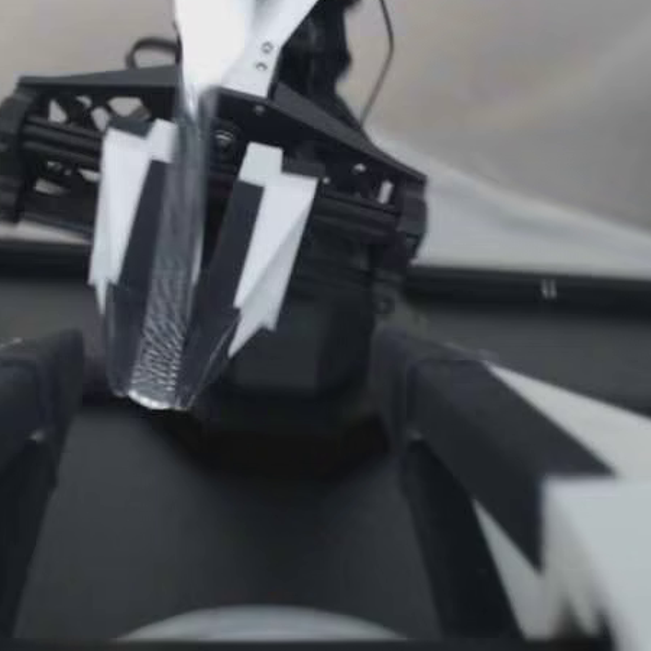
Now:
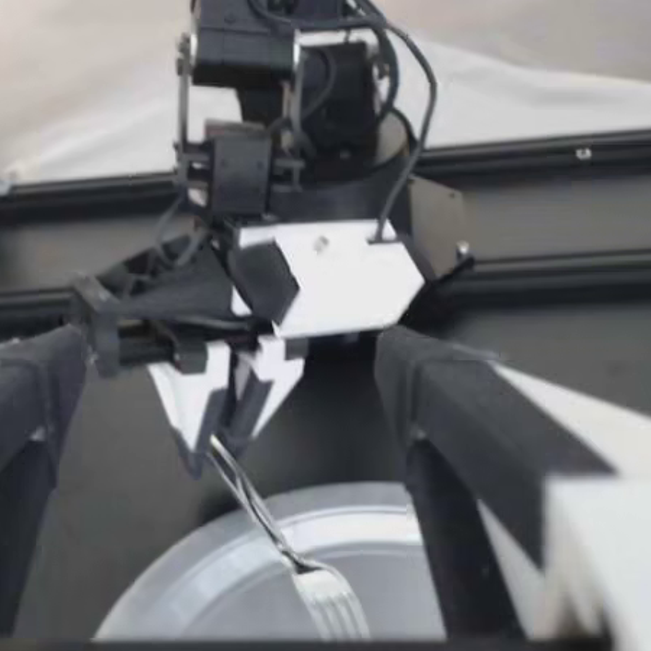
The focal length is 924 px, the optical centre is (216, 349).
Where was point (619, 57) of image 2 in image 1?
[592, 196]
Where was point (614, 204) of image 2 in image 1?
[571, 349]
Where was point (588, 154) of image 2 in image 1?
[552, 289]
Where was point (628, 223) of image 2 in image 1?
[583, 371]
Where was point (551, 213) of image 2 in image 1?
[510, 349]
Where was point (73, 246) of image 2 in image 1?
[26, 310]
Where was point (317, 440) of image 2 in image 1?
[249, 564]
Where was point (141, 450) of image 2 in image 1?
[65, 549]
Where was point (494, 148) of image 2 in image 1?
[461, 272]
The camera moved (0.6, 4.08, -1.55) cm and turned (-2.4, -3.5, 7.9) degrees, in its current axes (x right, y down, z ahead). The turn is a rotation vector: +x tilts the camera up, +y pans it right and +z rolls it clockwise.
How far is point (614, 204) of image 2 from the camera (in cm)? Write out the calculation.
Same point in image 1: (571, 349)
Lens distortion: small
Without the rotation = (571, 349) rotated by (2.4, 3.5, -7.9) degrees = (632, 256)
Parallax in y = 256 − 204 = 52 px
Pixels from centre = 256 − 349 = -93 px
Depth = (focal length × move down − pixels from centre × move ahead) / parallax = (924 × 4.08 − (-93) × (-1.55)) / 52 = (3769.92 − 144.15) / 52 = 3625.77 / 52 = 69.7 cm
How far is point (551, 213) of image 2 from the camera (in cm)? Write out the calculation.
Same point in image 1: (510, 349)
Lens distortion: small
Without the rotation = (510, 349) rotated by (2.4, 3.5, -7.9) degrees = (568, 265)
Parallax in y = 265 − 213 = 52 px
Pixels from centre = 265 − 349 = -84 px
Depth = (focal length × move down − pixels from centre × move ahead) / parallax = (924 × 4.08 − (-84) × (-1.55)) / 52 = (3769.92 − 130.2) / 52 = 3639.72 / 52 = 70.0 cm
